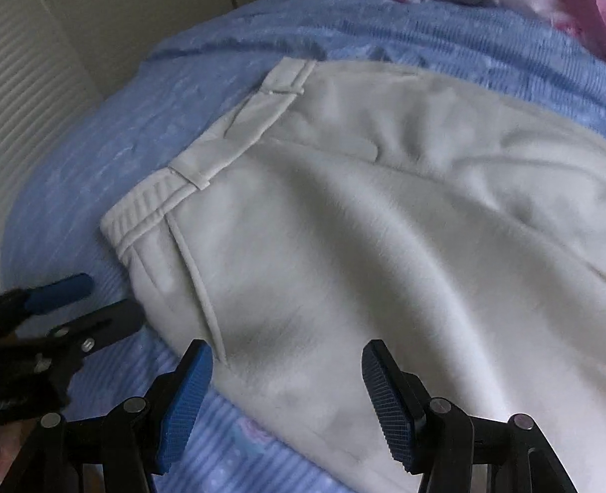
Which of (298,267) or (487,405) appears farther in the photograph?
(298,267)

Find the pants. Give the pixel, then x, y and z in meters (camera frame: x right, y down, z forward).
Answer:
[408, 217], at (0.067, -0.019, 0.187)

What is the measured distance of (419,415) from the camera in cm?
6.9

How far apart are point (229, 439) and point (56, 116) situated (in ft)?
4.08

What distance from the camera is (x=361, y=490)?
0.12 metres

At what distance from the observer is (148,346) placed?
18.5cm

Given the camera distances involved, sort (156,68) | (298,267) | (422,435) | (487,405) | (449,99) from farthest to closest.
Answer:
(156,68)
(449,99)
(298,267)
(487,405)
(422,435)

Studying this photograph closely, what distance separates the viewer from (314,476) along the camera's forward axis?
13.1 cm

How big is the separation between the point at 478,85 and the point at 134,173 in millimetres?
411

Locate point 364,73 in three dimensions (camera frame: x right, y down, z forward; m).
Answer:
(0.072, -0.199, 0.308)

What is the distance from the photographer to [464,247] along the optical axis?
0.17 metres

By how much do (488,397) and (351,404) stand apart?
0.255ft

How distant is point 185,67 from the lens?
1.577 feet

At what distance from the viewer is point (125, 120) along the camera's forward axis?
411mm

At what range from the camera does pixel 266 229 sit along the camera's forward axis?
205 millimetres

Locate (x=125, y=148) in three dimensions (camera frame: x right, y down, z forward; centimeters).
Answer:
(-24.0, -13.7, 35.3)

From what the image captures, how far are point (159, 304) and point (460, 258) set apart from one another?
19.3 cm

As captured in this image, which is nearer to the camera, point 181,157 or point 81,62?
point 181,157
